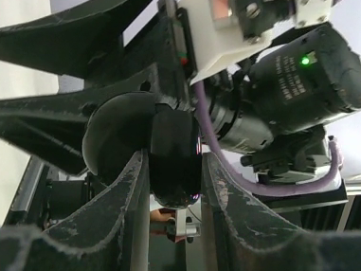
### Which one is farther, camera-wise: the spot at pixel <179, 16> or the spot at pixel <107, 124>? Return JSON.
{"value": "spot at pixel <179, 16>"}

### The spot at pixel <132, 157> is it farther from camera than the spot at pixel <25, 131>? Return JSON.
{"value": false}

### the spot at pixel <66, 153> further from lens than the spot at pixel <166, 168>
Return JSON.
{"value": true}

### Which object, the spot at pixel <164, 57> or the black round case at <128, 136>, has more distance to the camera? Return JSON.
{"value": "spot at pixel <164, 57>"}

